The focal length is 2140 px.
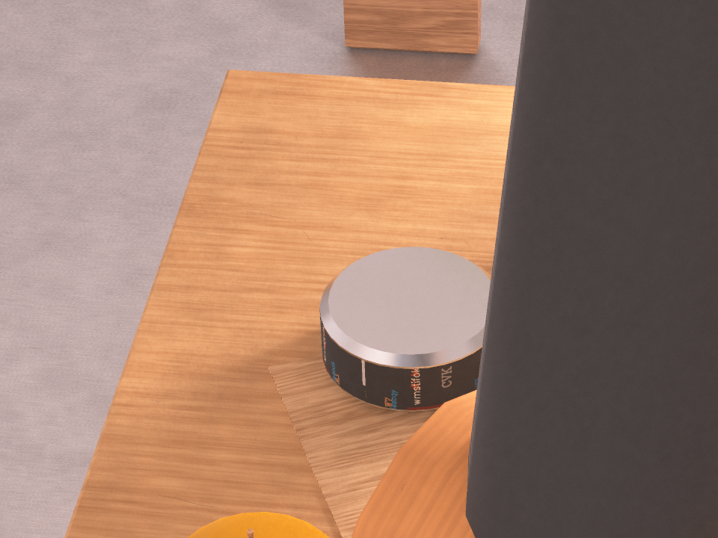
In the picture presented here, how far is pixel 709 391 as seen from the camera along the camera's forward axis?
22.07 inches

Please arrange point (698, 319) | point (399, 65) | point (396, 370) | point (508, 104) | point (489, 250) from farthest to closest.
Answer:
point (399, 65) → point (508, 104) → point (489, 250) → point (396, 370) → point (698, 319)

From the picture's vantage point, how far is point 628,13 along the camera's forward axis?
20.05 inches

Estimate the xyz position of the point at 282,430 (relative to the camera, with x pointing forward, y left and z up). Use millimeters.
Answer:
(969, 35, -73)

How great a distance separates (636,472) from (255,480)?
0.394m

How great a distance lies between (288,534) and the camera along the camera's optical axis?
81.5cm

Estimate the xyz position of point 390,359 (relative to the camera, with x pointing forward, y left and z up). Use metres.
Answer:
(0.952, -0.014, -0.040)

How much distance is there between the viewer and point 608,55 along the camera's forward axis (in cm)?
51.8

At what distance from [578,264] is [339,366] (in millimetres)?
433

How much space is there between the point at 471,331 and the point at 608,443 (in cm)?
39.5

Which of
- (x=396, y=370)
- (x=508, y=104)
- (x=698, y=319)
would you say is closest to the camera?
(x=698, y=319)

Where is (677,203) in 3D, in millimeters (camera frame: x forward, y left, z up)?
(529, -79, 16)

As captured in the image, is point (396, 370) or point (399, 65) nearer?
point (396, 370)

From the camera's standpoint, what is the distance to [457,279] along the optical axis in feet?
3.250

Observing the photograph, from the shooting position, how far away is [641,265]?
0.540m

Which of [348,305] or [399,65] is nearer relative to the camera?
[348,305]

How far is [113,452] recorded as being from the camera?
961mm

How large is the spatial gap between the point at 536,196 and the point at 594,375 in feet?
0.164

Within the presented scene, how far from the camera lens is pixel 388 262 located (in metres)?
1.002

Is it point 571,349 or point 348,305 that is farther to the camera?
point 348,305

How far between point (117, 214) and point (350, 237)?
1.112m

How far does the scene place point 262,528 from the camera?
817 millimetres

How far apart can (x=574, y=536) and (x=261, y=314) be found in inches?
18.18
